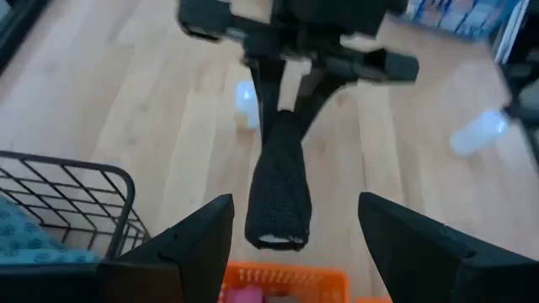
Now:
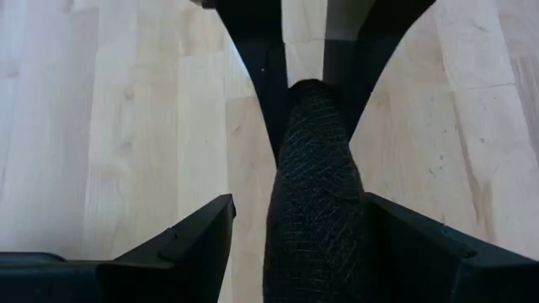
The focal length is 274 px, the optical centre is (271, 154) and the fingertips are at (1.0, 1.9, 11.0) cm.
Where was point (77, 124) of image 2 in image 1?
[93, 118]
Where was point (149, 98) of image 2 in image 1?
[159, 114]
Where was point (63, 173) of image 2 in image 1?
[70, 150]
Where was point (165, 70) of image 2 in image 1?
[176, 98]
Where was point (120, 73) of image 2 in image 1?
[140, 92]
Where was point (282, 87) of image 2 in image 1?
[274, 108]
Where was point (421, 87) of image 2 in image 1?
[345, 146]
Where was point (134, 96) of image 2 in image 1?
[147, 110]
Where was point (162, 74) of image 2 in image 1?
[174, 100]
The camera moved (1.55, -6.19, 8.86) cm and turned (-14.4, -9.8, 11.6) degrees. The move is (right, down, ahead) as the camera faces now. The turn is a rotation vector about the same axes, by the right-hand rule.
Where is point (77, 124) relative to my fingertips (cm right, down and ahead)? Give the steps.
Match in image 1: (93, 118)
Lens distortion: small
With the camera's turn undone = (93, 118) rotated by (14.4, 9.8, -11.6) degrees = (137, 83)
Parallax in x = 137 - 77 = 60 px
Pixels from centre = 137 - 271 = -134 px
Depth = (focal length * move right - pixels from centre * move ahead) / parallax = (274 * 1.55 - (-134) * 8.86) / 60 = (424.7 - (-1187.24)) / 60 = 1611.94 / 60 = 26.9 cm
Right of the camera ~ -19.3 cm
Down from the camera ~ -3.0 cm
Offset = (right, down, depth) - fingertips = (-19.3, -3.0, 26.9) - (1.0, 1.9, 11.0) = (-20.3, -4.9, 15.9) cm
Would closing now pinch that exact spot? no
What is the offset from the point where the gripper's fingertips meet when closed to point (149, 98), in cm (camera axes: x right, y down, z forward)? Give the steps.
Match in image 1: (159, 114)
Lens distortion: small
With the camera's turn undone = (159, 114) rotated by (14.4, 9.8, -11.6) degrees = (193, 64)
Parallax in x = 193 - 149 = 44 px
Pixels from centre = 193 - 271 = -78 px
Depth = (focal length * move right - pixels from centre * move ahead) / parallax = (274 * 1.55 - (-78) * 8.86) / 44 = (424.7 - (-691.08)) / 44 = 1115.78 / 44 = 25.4 cm
Right of the camera = (x - centre x) * depth / focal length = (149 - 271) * 25.4 / 274 = -11.3 cm
Down from the camera = (y - centre y) * depth / focal length = (98 - 154) * 25.4 / 274 = -5.2 cm
Offset = (right, down, depth) - fingertips = (-11.3, -5.2, 25.4) - (1.0, 1.9, 11.0) = (-12.3, -7.1, 14.4) cm
Would closing now pinch that exact spot? no
